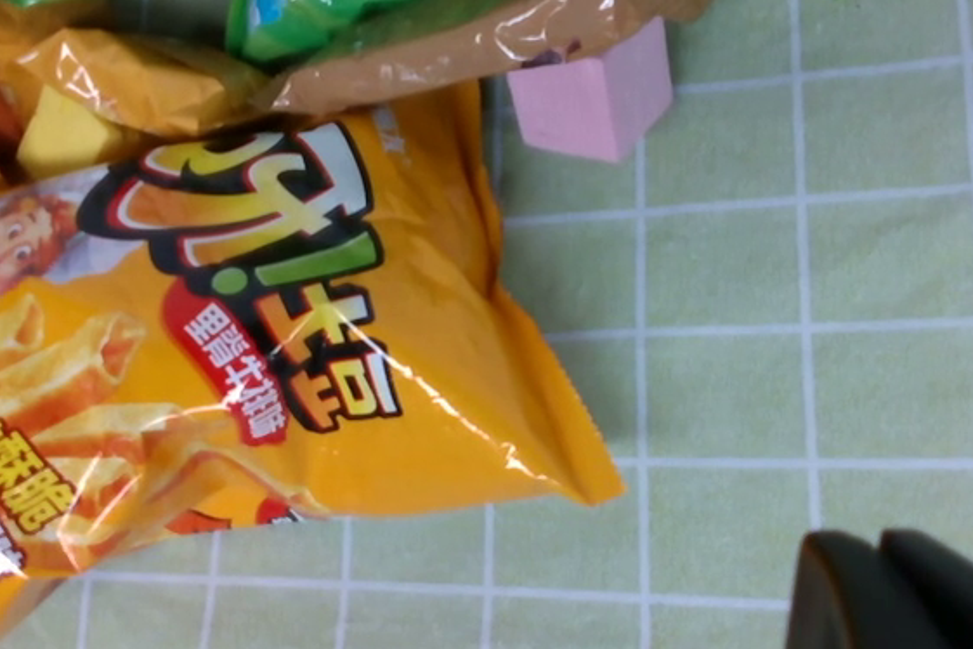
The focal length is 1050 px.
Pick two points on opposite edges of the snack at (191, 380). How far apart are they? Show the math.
Physical span ≈ 12.0 cm
Opposite edges: (124, 163), (237, 526)
Span in the image = sqrt((237 - 124)^2 + (526 - 163)^2) = 380 px
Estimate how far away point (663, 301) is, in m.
0.330
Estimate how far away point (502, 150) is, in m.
0.357
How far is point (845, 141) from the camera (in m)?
0.325
